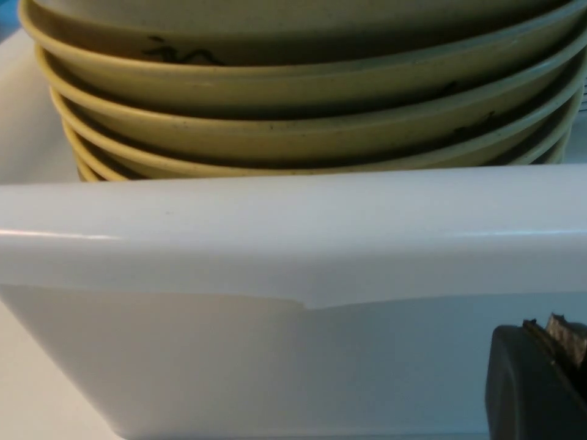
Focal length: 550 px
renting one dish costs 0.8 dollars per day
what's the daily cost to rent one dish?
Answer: it costs 0.8 dollars per day.
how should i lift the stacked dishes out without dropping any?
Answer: slowly, keeping the stack level
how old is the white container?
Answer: i can't tell its age from a photo.
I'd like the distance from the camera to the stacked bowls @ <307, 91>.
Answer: 14.4 cm.
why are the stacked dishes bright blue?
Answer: they're not blue, they're a yellowish-tan colour.
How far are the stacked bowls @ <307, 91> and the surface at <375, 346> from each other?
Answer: 8.7 cm.
